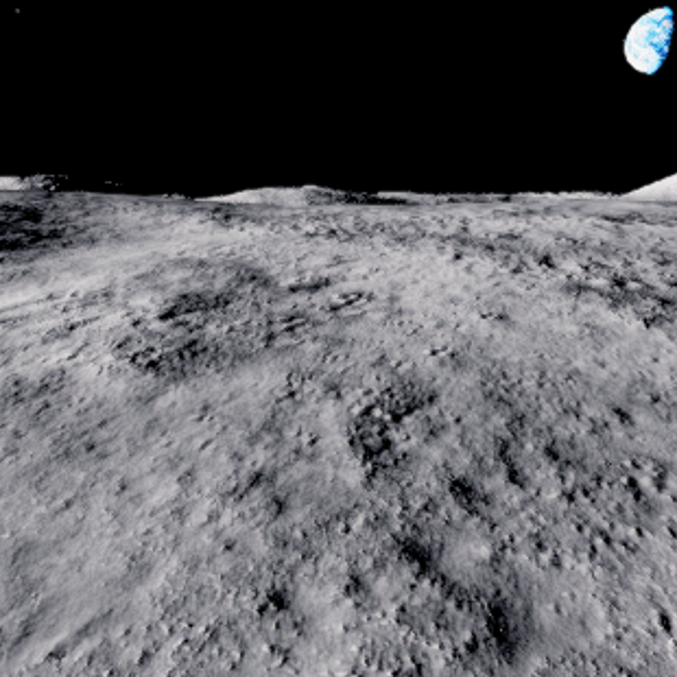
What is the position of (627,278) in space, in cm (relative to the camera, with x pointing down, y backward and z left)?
(-271, -2956, -1193)

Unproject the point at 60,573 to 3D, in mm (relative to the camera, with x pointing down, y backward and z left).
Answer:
(3154, -10471, 3922)

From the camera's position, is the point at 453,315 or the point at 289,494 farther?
the point at 453,315

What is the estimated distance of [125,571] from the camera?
1053 cm

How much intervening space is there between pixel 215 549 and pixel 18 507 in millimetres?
3605

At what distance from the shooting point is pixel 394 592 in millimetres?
10156

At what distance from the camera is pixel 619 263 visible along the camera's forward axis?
3335cm

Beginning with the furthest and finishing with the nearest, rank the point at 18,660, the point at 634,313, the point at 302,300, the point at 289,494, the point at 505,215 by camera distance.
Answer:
1. the point at 505,215
2. the point at 302,300
3. the point at 634,313
4. the point at 289,494
5. the point at 18,660

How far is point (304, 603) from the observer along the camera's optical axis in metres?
9.96

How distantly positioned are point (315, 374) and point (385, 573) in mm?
8039

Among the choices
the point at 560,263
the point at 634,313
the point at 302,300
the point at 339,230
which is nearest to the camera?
the point at 634,313

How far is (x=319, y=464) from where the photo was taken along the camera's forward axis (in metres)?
13.6

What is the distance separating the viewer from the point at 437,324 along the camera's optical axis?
74.4 ft

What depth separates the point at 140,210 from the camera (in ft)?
232

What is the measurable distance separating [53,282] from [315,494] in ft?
85.3

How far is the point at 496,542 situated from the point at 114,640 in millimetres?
5457

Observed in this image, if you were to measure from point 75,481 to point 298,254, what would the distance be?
92.3 ft

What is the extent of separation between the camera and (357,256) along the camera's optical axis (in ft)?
124

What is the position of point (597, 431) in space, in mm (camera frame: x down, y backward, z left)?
(1688, -14850, -5131)

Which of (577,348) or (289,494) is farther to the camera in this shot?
(577,348)

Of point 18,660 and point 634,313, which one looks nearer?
point 18,660

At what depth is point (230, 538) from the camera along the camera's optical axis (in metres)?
11.3

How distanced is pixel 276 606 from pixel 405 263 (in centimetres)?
2623
